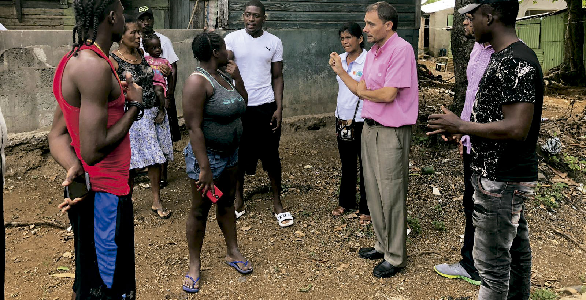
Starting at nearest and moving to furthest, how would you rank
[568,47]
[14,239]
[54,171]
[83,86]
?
[83,86] < [14,239] < [54,171] < [568,47]

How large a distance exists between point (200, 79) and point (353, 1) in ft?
17.2

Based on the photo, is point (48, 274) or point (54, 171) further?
point (54, 171)

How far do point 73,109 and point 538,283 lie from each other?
372 cm

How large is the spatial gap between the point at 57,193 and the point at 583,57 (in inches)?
551

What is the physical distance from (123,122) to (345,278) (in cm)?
230

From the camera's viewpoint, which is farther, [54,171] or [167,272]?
[54,171]

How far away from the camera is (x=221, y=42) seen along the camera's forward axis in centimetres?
361

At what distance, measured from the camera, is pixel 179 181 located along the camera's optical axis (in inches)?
237

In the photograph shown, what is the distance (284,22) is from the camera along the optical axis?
24.5ft

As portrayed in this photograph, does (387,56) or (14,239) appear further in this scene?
(14,239)

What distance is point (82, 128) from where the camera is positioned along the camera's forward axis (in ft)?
7.69

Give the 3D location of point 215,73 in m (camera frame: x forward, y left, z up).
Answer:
(3.66, 0.62, 0.60)

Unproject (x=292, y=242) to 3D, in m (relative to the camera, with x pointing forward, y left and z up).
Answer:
(4.53, 0.01, -0.91)

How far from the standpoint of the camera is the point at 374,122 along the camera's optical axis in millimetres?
3811

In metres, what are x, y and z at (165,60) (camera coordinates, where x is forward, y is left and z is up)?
(5.39, 1.49, 1.05)

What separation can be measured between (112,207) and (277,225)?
2.50 meters

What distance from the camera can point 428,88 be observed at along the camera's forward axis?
510 inches

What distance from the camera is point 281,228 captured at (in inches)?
190

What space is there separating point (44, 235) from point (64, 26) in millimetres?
7134

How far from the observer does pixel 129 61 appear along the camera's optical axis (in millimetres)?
4703

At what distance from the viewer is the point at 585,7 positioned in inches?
546

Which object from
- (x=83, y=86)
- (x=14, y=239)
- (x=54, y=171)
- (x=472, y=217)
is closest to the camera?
(x=83, y=86)
